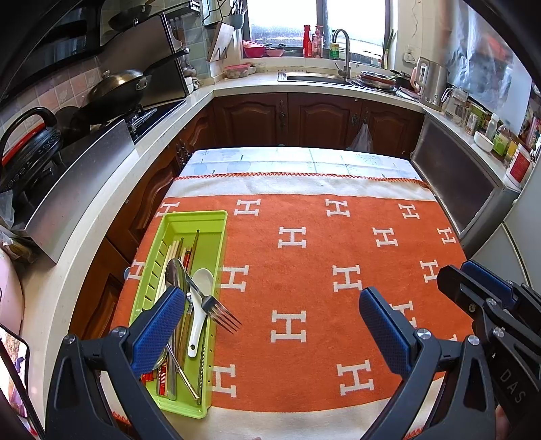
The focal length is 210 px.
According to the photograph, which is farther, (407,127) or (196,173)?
(407,127)

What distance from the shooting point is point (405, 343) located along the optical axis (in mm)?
60

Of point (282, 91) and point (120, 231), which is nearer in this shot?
point (120, 231)

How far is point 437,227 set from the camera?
0.351m

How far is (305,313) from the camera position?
26.7 centimetres

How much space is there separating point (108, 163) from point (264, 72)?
4.070ft

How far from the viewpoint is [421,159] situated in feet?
2.805

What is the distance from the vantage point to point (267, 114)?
2.916 feet

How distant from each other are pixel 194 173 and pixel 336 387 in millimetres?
532

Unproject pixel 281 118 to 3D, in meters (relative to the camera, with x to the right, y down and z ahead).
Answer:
(0.060, -0.536, 0.903)

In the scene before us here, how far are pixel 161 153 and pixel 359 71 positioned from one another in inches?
54.91

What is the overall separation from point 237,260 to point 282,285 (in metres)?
0.082

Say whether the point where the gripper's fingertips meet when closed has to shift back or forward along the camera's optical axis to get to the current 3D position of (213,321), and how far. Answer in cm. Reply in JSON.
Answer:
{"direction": "forward", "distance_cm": 10.9}

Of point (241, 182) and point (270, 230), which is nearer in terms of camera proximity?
point (270, 230)

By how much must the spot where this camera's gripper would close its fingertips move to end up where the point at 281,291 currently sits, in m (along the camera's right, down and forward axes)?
(0.017, 0.054, 0.159)

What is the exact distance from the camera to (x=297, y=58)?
40.90 inches

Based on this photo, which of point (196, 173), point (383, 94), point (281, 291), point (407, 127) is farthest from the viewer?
point (407, 127)

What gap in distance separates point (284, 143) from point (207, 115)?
416 millimetres

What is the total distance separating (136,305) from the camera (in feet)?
0.750

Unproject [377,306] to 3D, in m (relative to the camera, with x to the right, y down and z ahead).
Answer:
(0.053, 0.037, 0.088)

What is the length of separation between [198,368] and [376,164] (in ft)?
2.000

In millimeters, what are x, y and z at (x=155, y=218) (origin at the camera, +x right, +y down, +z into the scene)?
(-239, -25, 391)

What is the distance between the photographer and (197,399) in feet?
0.609

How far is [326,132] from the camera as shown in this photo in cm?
94.3

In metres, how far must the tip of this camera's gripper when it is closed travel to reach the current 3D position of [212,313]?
0.139

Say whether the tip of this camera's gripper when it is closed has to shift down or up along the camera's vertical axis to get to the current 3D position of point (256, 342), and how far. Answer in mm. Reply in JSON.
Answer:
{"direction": "down", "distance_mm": 111}

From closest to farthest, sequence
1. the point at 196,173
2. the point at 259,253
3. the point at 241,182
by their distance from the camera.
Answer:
1. the point at 259,253
2. the point at 241,182
3. the point at 196,173
